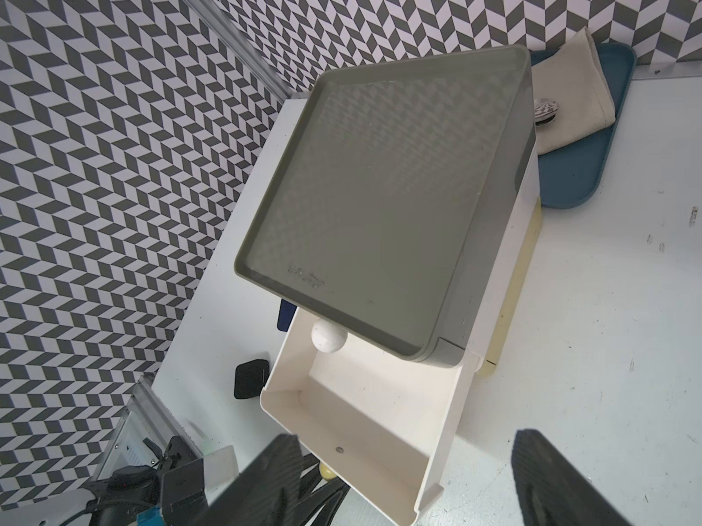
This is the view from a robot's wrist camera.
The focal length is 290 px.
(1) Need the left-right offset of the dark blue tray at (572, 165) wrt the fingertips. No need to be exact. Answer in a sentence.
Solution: The lateral offset of the dark blue tray at (572, 165) from the gripper fingertips is 22 centimeters right.
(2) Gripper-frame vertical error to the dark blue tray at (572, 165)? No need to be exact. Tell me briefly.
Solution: It's 4 centimeters up in the gripper's frame.
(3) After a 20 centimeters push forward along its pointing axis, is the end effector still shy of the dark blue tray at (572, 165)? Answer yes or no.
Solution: yes
